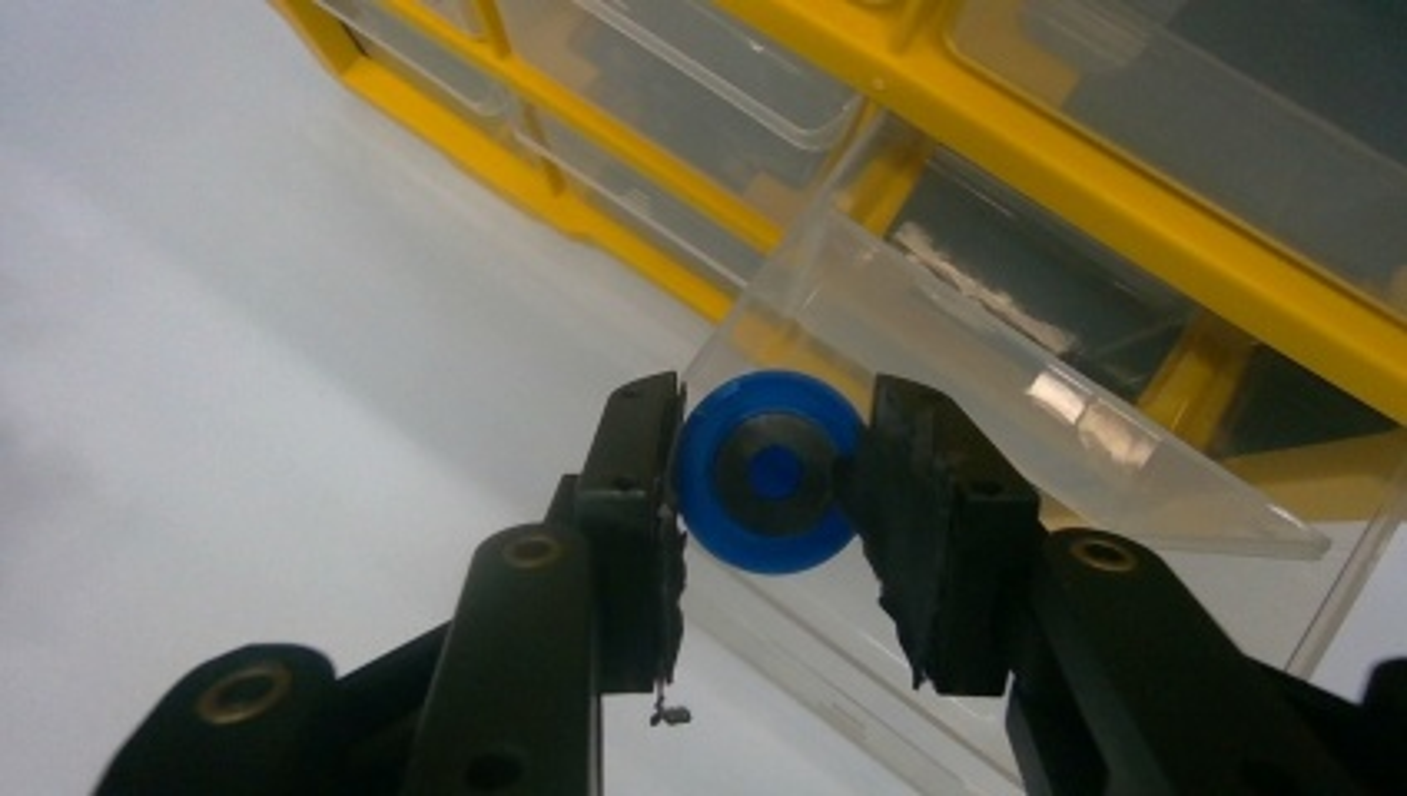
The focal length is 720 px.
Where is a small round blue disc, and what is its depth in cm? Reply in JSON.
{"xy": [768, 469], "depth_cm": 11.5}
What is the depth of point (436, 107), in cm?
33.5
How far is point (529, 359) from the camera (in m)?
0.340
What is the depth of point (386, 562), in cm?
32.2
